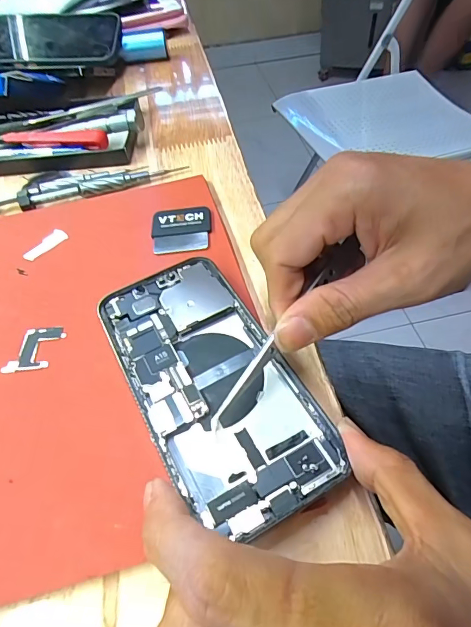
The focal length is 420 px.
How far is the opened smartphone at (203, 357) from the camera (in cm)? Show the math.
Opposite edges: (131, 285), (291, 514)
Real size parallel to the image plane ~ 13.8 cm
Size in pixels = sqrt((291 - 131)**2 + (514 - 285)**2) = 279 px
Distance = focal length * real size / size in pixels = 420 * 13.8 / 279 = 20.8 cm
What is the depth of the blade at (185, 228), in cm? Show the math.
Opposite edges: (151, 230), (211, 230)
Real size parallel to the image plane ~ 4.0 cm
Size in pixels = 211 - 151 = 60 px
Distance = focal length * real size / size in pixels = 420 * 4.0 / 60 = 28.0 cm
